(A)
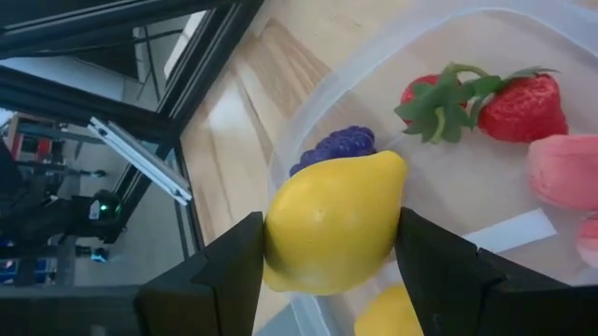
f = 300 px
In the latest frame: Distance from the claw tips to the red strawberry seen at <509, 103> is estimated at 9.2 centimetres.
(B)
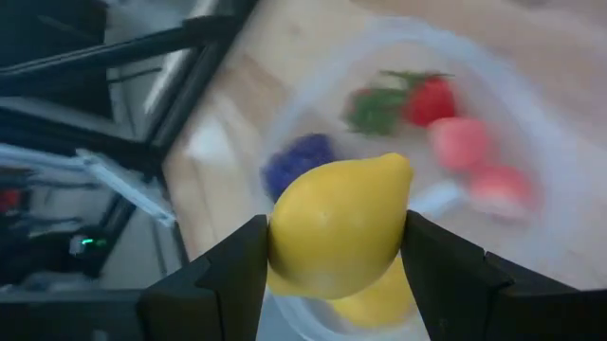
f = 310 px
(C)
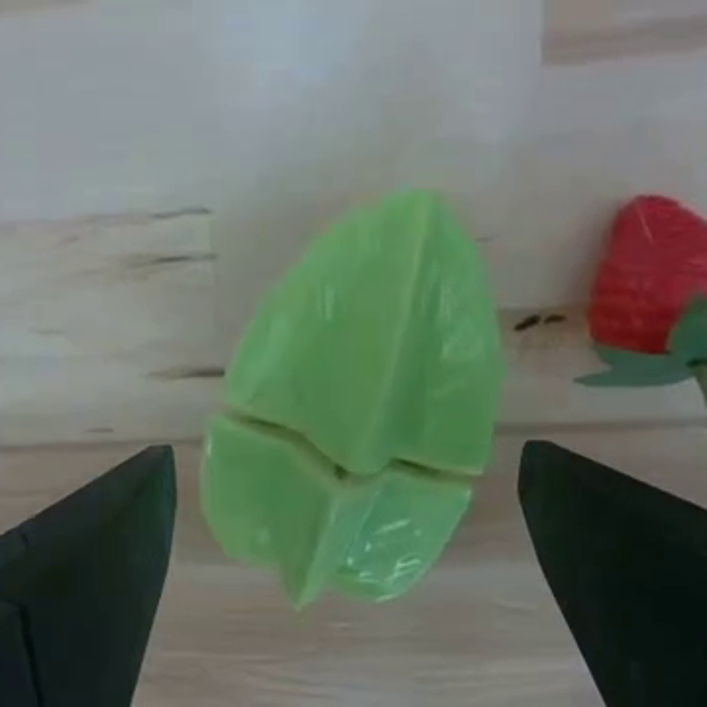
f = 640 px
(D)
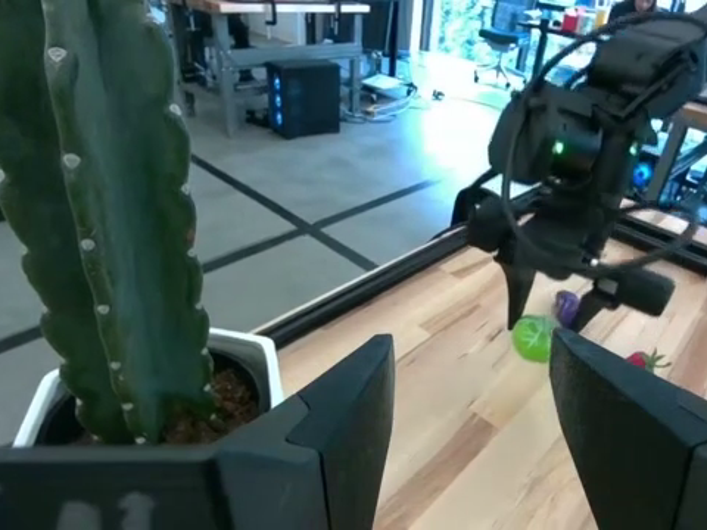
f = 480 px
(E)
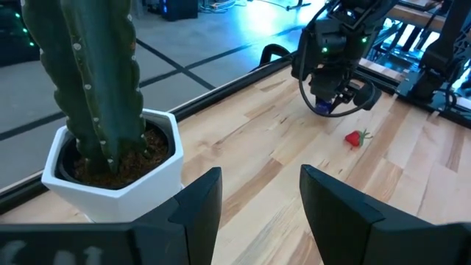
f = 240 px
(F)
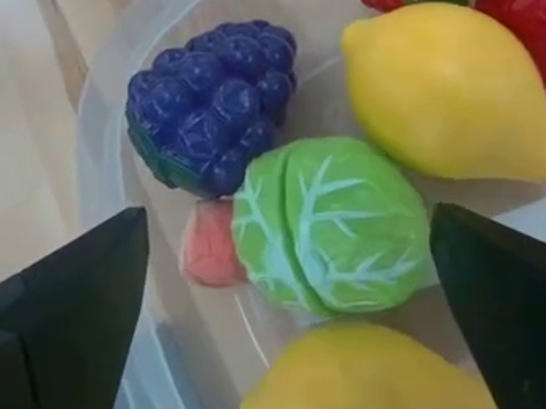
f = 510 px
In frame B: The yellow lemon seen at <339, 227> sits 1.9 centimetres from the gripper's fingertips.
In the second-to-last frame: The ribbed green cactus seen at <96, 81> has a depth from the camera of 17.9 centimetres.
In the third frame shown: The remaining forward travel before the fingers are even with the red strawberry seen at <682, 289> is 1.0 centimetres.
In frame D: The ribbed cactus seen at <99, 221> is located 15.2 centimetres from the end effector's fingertips.
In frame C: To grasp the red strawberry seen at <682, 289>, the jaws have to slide right.
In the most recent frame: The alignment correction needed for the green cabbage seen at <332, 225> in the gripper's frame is 1.0 centimetres to the right and 0.5 centimetres down.
